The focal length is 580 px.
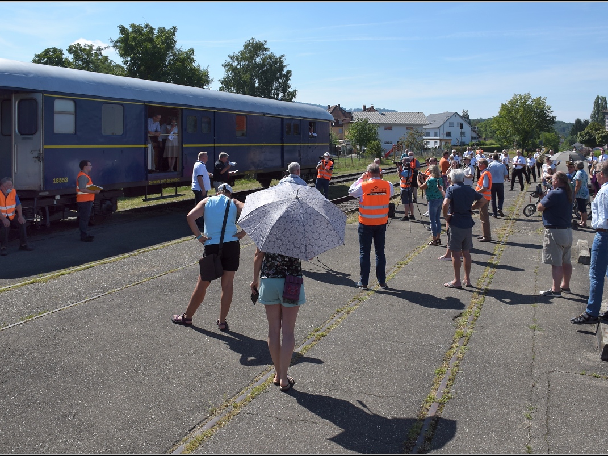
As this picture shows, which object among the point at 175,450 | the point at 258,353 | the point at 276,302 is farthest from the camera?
the point at 258,353

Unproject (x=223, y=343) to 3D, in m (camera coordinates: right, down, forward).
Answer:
(-0.91, 1.31, 6.53)

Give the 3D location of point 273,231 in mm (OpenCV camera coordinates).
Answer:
(-265, 34, 4994)

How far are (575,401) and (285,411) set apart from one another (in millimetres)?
2593

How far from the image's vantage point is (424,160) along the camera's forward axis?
55513mm

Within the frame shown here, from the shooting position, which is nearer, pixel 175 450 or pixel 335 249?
pixel 175 450

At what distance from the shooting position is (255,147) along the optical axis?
2057 cm

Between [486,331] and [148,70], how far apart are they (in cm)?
3768

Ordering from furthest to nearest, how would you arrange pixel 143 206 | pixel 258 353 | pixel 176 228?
pixel 143 206 > pixel 176 228 > pixel 258 353

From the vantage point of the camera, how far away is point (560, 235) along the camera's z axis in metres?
8.34

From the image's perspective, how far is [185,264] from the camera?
401 inches

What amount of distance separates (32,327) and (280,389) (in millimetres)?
3345

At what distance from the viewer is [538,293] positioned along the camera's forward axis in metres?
8.80

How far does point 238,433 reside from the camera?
179 inches

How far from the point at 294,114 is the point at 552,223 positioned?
640 inches

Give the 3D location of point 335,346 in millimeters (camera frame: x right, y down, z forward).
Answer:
(349, 1328, 6467)

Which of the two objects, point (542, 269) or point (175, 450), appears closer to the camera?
point (175, 450)

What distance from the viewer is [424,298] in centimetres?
845

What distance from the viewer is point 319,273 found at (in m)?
9.81

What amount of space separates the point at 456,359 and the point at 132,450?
3.46 m

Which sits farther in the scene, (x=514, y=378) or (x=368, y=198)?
(x=368, y=198)

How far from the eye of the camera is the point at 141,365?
582 centimetres

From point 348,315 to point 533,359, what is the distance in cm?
235
